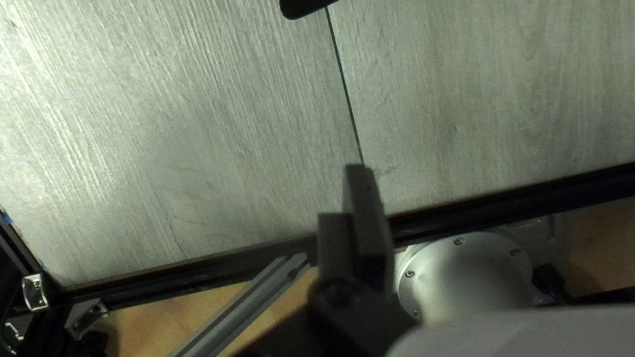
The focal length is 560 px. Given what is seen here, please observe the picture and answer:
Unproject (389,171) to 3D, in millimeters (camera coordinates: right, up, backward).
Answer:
(60, 6, -470)

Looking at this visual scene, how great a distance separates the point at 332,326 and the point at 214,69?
33.6cm

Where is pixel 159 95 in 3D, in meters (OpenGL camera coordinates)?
(-0.120, 0.063, -0.421)

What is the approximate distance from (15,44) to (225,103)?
0.152 meters

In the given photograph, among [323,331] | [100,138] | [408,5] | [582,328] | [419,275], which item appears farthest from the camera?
[419,275]

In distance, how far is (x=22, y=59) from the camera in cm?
40.0

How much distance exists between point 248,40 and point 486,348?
1.152 feet

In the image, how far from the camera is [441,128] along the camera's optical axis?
0.448 meters

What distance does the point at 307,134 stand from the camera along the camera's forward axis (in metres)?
0.446

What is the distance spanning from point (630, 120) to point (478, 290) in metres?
0.183

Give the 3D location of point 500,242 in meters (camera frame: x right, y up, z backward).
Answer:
(0.163, -0.057, -0.503)

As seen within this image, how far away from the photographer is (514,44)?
16.21 inches

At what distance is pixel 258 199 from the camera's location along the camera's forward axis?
1.578 feet

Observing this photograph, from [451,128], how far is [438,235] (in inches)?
4.25

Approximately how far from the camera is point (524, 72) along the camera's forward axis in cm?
42.4

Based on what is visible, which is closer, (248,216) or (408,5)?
(408,5)

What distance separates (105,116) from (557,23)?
0.342 meters

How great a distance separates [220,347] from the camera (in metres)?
0.450

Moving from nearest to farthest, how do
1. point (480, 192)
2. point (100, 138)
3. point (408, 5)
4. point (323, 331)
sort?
1. point (323, 331)
2. point (408, 5)
3. point (100, 138)
4. point (480, 192)

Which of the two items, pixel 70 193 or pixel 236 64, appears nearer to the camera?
pixel 236 64

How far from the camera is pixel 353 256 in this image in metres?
0.120

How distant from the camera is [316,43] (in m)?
0.404
